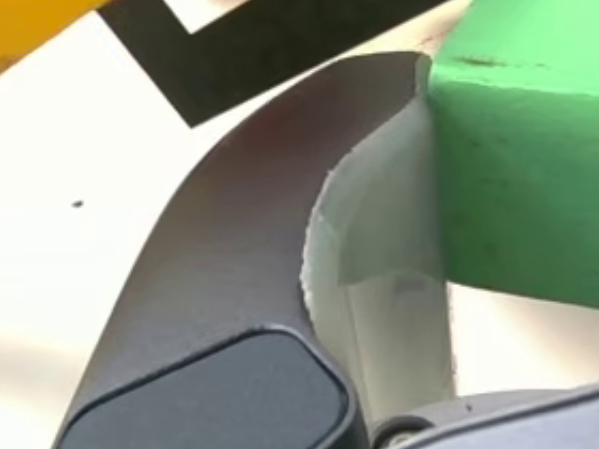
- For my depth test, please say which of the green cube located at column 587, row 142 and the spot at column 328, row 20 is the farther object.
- the spot at column 328, row 20
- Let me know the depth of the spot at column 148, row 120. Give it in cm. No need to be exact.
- 20cm
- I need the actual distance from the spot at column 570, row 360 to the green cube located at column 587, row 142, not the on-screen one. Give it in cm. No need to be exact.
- 10cm
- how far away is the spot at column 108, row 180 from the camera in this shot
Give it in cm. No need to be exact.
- 22cm
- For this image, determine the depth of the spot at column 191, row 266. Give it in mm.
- 86mm
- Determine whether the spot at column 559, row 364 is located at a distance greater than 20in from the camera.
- no
